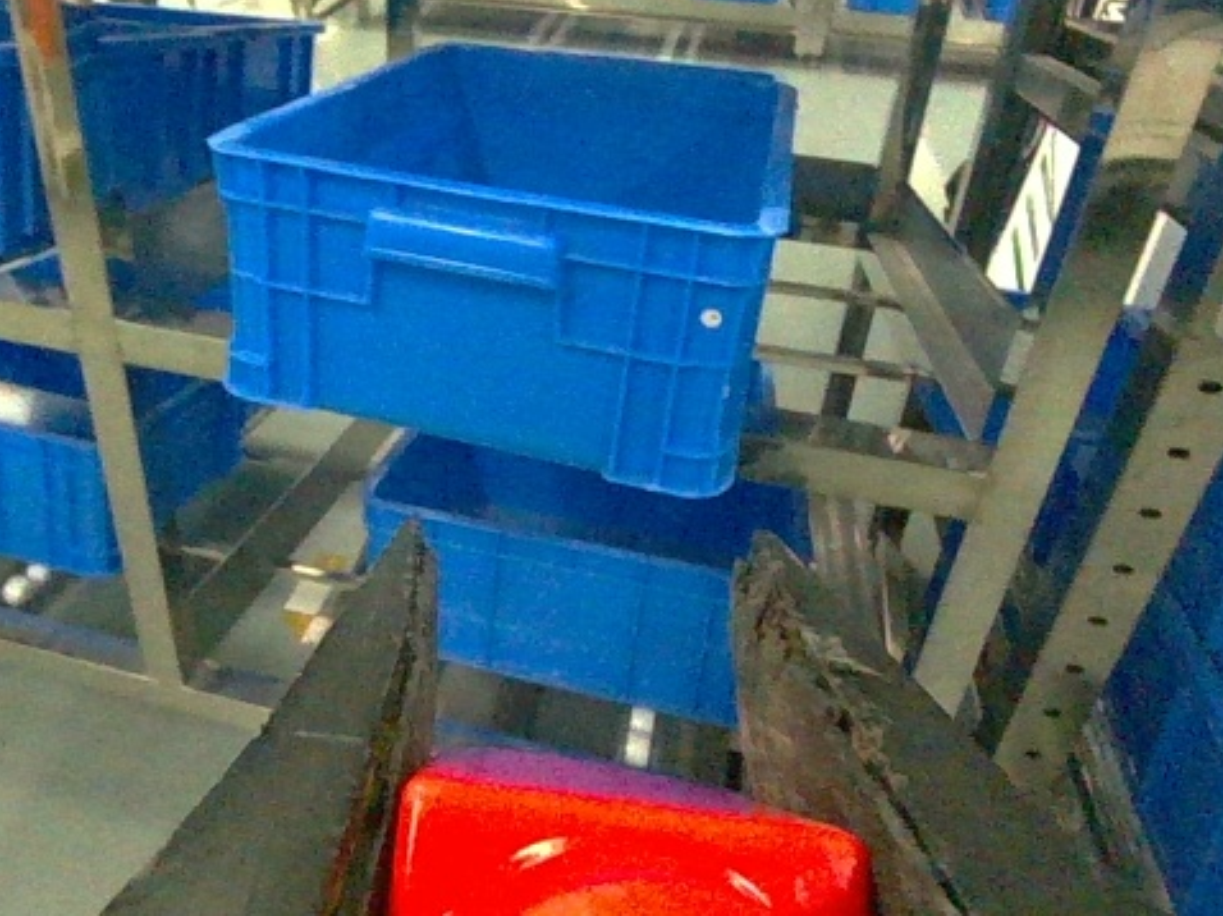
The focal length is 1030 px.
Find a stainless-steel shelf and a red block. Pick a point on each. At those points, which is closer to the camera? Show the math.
Stainless-steel shelf: at (67, 200), depth ≈ 73.2 cm
Red block: at (628, 853), depth ≈ 6.4 cm
Comparison: 6.4 < 73.2
Closer to the camera: red block
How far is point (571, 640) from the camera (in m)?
1.002
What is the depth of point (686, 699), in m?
0.998
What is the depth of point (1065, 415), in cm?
62.6
